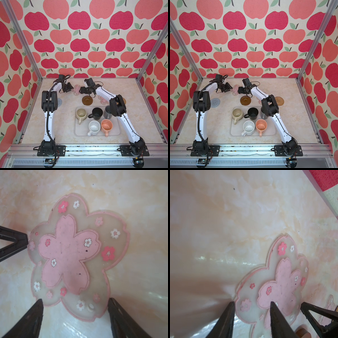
Prompt: In the wrist cam view, is the pink flower coaster located at (67, 251) up or down from where the gripper points, and by how much?
A. down by 3cm
B. up by 3cm
Response: B

Prompt: Quick one: lateral offset from the jaws to the pink flower coaster located at (67, 251)? No need to be exact.
Response: left by 1cm

Prompt: How far is the pink flower coaster located at (67, 251) beyond where the jaws currently end, along the gripper axis?
A. 1cm
B. 3cm
C. 11cm
D. 5cm
Response: D

